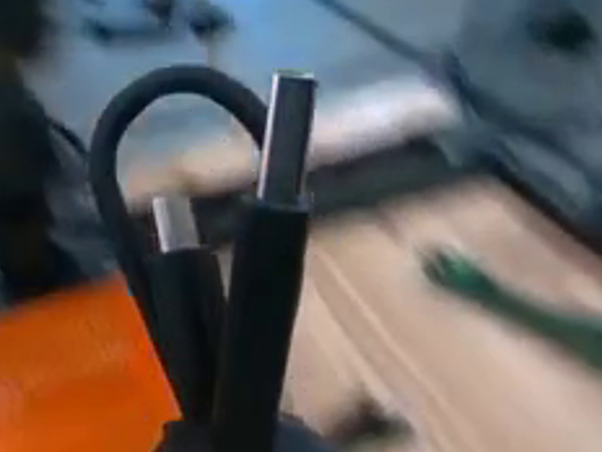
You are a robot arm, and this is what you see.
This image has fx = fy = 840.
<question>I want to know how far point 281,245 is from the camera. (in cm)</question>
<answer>Approx. 9.4 cm.</answer>
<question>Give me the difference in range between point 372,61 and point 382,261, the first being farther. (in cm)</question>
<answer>Approx. 247.2 cm.</answer>
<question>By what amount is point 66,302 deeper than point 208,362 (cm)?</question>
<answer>Approx. 39.4 cm.</answer>
